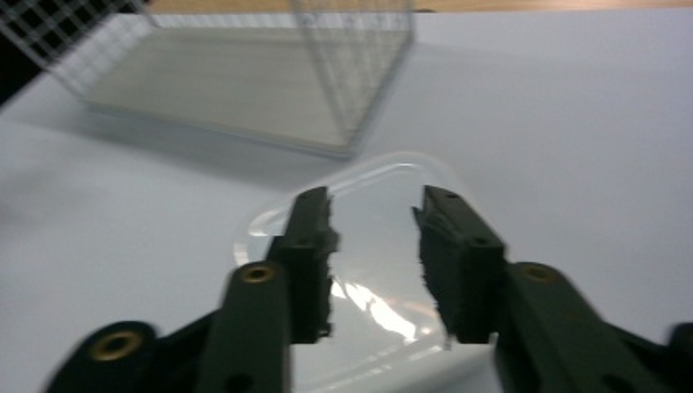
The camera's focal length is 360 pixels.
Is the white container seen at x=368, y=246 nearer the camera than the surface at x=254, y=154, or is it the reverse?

white container seen at x=368, y=246

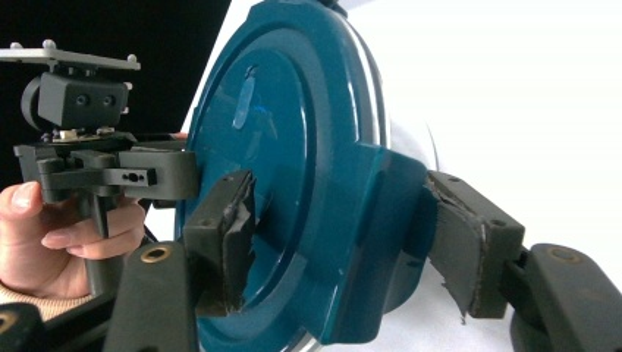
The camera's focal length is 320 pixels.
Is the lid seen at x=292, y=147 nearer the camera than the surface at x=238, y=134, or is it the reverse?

lid seen at x=292, y=147

